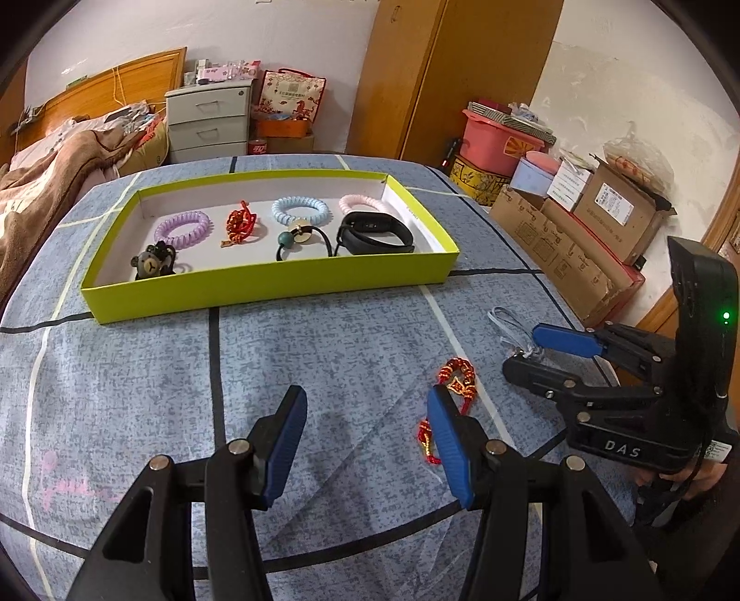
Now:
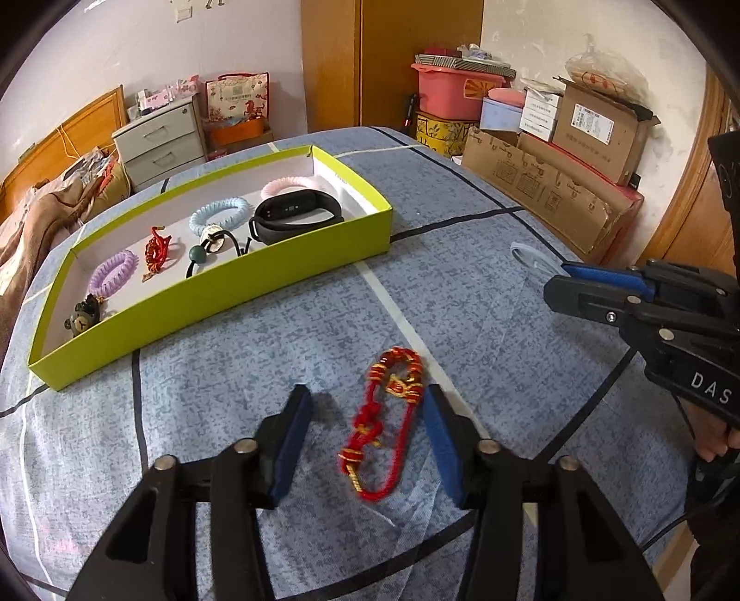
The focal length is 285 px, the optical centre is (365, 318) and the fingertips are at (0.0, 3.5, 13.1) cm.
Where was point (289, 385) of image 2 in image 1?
[370, 365]
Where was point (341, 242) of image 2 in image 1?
[413, 267]
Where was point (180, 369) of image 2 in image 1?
[270, 334]
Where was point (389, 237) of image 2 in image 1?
[448, 273]
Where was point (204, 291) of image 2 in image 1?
[296, 274]
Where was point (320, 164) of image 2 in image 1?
[392, 193]
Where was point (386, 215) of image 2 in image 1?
[452, 256]
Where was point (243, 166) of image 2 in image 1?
[323, 173]
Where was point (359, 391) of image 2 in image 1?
[423, 380]
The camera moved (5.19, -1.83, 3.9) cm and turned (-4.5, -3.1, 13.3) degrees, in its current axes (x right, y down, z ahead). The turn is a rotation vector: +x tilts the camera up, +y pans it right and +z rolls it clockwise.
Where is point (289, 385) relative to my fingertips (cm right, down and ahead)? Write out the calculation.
In image 1: (370, 365)
Lens distortion: small
Corrected for the turn = (370, 365) rotated by (4.5, 3.1, -13.3) degrees = (393, 338)
Disparity in x = 393 - 289 = 104 px
Pixels from centre = 393 - 365 = 28 px
Depth = (focal length × move right - pixels from centre × move ahead) / disparity = (285 × 5.19 - 28 × 3.9) / 104 = (1479.15 - 109.2) / 104 = 1369.95 / 104 = 13.2 cm
Right of the camera ≈ -3.7 cm
Down from the camera ≈ 3.3 cm
Offset = (right, down, depth) - fingertips = (-3.7, 3.3, 13.2) - (0.0, 3.5, 13.1) = (-3.7, -0.2, 0.1) cm
Between the fingers? maybe
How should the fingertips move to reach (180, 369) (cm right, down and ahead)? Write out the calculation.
In image 1: (270, 334)
Lens distortion: too large to triangulate
Depth ≈ 12.6 cm
Right of the camera ≈ -9.8 cm
Down from the camera ≈ 2.7 cm
Offset = (right, down, depth) - fingertips = (-9.8, 2.7, 12.6) - (0.0, 3.5, 13.1) = (-9.8, -0.8, -0.5) cm
Between the fingers? no
